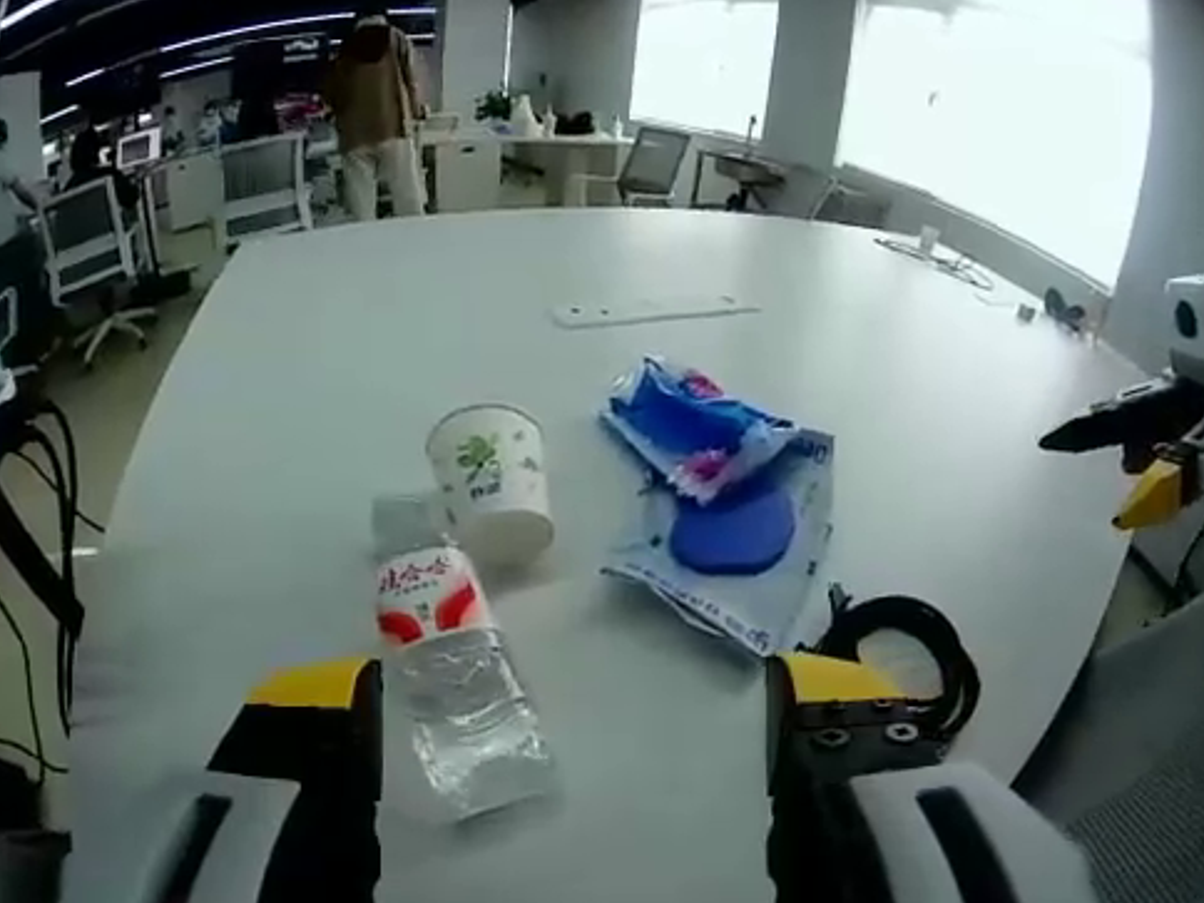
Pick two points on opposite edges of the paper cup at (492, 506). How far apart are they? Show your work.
Real size ≈ 9.7 cm
Edges: (479, 404), (500, 569)
Size in pixels = √((500 - 479)² + (569 - 404)²) = 166 px
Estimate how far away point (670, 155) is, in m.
2.365
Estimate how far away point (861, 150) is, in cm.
234.4
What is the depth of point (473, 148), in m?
2.829
